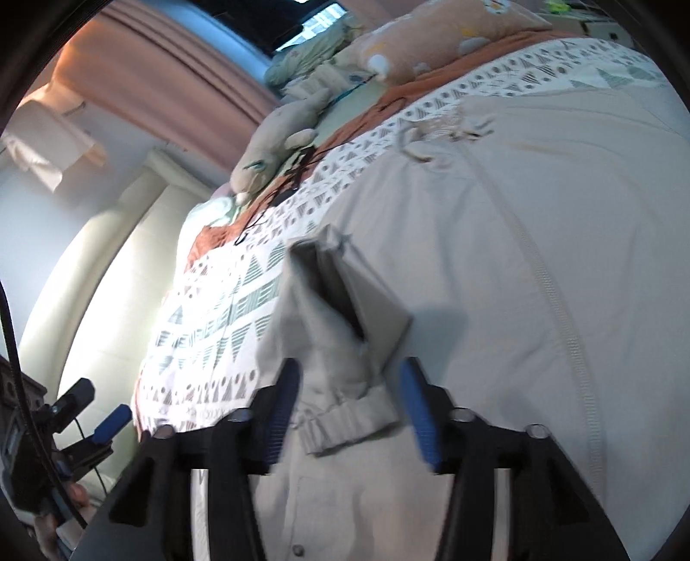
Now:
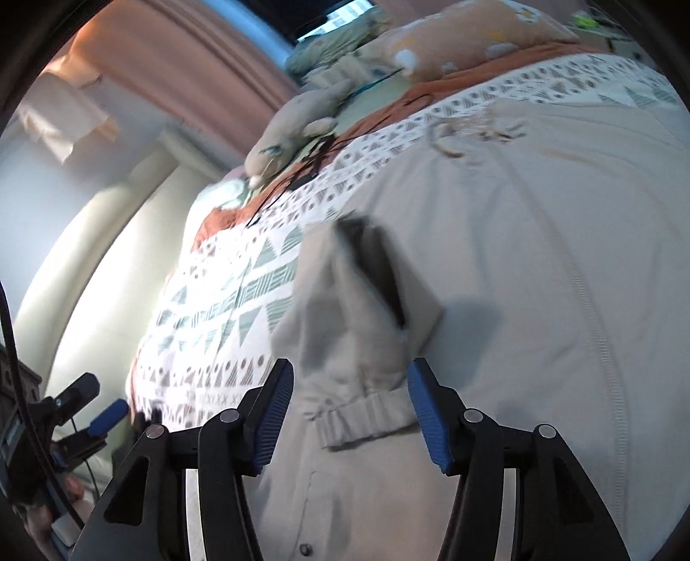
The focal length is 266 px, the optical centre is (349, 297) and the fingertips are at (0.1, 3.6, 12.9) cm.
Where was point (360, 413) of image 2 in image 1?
[335, 421]
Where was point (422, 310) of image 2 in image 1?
[383, 323]
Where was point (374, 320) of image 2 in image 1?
[334, 337]
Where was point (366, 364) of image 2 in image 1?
[332, 376]
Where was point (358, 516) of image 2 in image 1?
[342, 518]
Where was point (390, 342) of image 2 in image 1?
[350, 356]
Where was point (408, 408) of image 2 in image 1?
[376, 415]
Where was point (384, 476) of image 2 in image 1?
[361, 479]
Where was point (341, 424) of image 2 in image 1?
[320, 432]
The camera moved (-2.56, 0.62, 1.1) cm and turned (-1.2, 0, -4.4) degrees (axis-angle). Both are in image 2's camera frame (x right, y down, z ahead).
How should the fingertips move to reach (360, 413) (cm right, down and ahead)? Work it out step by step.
In image 1: (335, 421)
Lens distortion: small
With the camera's turn undone = (335, 421) rotated by (1.2, 0, 4.4) degrees = (326, 413)
Shift in x = 326 - 360 = -34 px
Pixels from centre = 326 - 349 = -23 px
Depth = (focal length * move right - pixels from centre * move ahead) / shift = (266 * (-2.56) - (-23) * 1.1) / (-34) = (-680.96 - (-25.3)) / (-34) = -655.66 / (-34) = 19.3 cm
Right of the camera: about 0.8 cm
Down from the camera: about 9.0 cm
Offset = (right, down, depth) - fingertips = (0.8, 9.0, 19.3) - (0.1, 3.6, 12.9) = (0.7, 5.4, 6.4) cm
Would the fingertips close on that exact spot? no
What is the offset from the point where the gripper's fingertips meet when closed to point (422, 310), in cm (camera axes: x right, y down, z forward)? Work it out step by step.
In image 1: (383, 323)
Lens distortion: small
With the camera's turn undone = (383, 323) rotated by (1.2, 0, 4.4) degrees = (381, 320)
Shift in x = 381 - 422 = -41 px
Pixels from centre = 381 - 349 = 32 px
Depth = (focal length * move right - pixels from centre * move ahead) / shift = (266 * (-2.56) - 32 * 1.1) / (-41) = (-680.96 - 35.2) / (-41) = -716.16 / (-41) = 17.5 cm
Right of the camera = (x - centre x) * depth / focal length = (422 - 349) * 17.5 / 266 = 4.8 cm
Down from the camera = (y - centre y) * depth / focal length = (310 - 297) * 17.5 / 266 = 0.9 cm
Offset = (right, down, depth) - fingertips = (4.8, 0.9, 17.5) - (0.1, 3.6, 12.9) = (4.7, -2.7, 4.6) cm
Would the fingertips close on that exact spot? no
